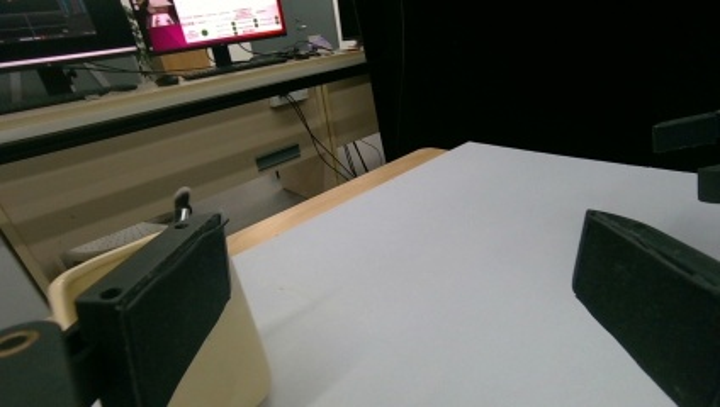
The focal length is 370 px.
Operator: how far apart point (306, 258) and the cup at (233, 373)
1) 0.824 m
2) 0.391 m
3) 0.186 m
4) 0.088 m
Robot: 3) 0.186 m
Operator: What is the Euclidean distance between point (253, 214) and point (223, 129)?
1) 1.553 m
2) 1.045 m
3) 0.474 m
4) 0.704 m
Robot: 4) 0.704 m
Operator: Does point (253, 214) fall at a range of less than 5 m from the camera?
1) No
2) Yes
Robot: 2) Yes
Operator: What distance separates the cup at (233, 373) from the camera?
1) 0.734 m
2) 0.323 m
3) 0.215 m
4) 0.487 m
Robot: 3) 0.215 m
